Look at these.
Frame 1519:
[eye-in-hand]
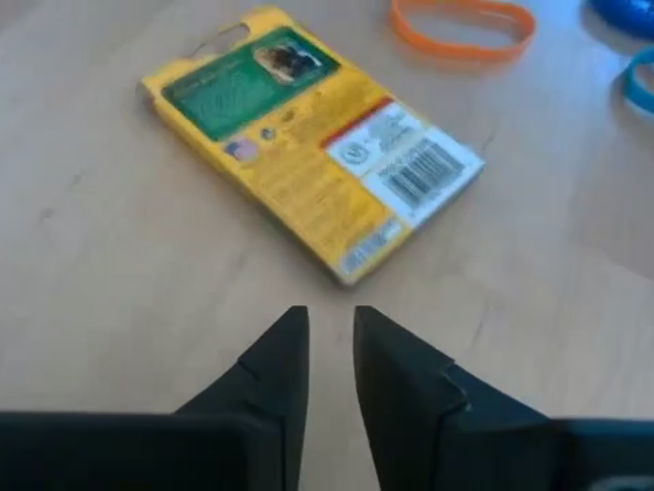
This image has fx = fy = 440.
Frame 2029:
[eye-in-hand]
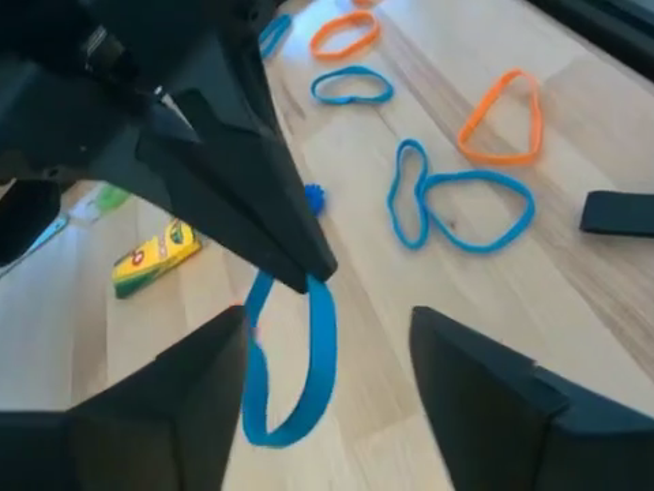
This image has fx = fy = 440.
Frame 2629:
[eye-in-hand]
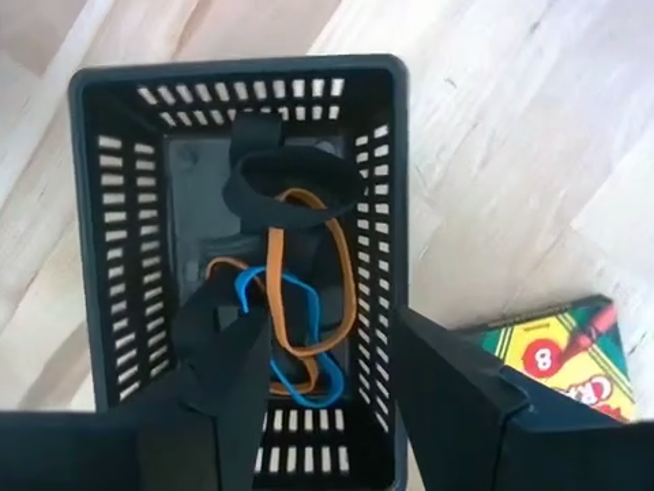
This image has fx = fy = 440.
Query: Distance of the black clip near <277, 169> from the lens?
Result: 17.7 cm.
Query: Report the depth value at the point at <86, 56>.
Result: 19.0 cm.
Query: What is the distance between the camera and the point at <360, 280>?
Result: 19.2 cm.
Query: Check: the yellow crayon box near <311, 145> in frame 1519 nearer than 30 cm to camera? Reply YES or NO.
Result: YES.
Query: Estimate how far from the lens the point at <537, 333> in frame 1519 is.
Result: 14.3 cm.
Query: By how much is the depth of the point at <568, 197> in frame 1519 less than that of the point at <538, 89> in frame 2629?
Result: 2.7 cm.
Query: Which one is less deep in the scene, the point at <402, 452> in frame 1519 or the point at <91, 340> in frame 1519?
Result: The point at <402, 452> in frame 1519.
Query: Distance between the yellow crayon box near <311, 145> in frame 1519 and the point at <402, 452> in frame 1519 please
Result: 10.3 cm.
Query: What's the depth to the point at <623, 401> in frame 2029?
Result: 19.6 cm.
